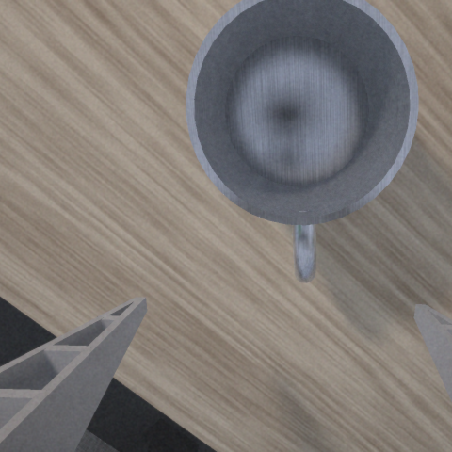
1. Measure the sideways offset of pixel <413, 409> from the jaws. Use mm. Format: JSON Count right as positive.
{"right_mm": 89}
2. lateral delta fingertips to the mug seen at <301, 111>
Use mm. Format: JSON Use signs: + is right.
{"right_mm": 10}
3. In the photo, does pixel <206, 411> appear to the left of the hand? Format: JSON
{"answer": true}
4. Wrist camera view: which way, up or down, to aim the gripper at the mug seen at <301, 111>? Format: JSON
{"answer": "up"}
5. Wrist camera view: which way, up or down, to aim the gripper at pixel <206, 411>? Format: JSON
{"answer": "down"}
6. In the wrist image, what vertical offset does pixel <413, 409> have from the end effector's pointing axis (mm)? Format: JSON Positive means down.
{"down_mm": 119}
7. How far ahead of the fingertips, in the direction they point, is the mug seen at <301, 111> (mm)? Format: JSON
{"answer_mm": 76}
